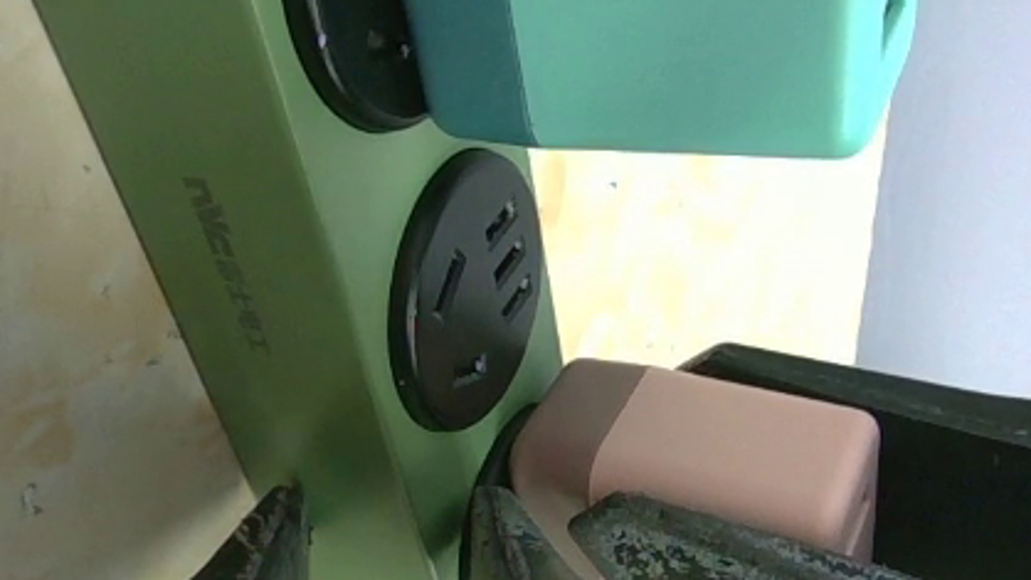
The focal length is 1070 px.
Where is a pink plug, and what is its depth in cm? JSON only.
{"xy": [731, 460], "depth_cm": 14.0}
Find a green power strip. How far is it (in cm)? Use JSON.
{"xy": [309, 277], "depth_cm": 11.7}
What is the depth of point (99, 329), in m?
0.126
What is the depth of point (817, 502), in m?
0.133
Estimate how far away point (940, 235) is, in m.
0.641
